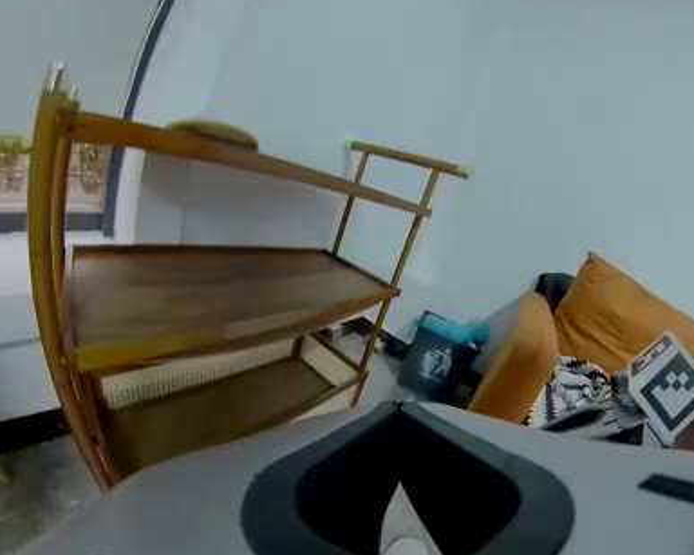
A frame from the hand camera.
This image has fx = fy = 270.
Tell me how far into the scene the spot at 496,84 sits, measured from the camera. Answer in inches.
Somewhere near 35.8 inches.
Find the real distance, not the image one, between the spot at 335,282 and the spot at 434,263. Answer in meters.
The distance is about 0.646 meters.
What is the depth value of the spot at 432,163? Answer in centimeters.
Estimated at 61.2 centimeters.
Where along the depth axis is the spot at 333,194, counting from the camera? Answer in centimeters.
It's about 82.0 centimeters away.
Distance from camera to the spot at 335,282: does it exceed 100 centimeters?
No.
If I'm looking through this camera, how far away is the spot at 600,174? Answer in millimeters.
724 millimeters from the camera.
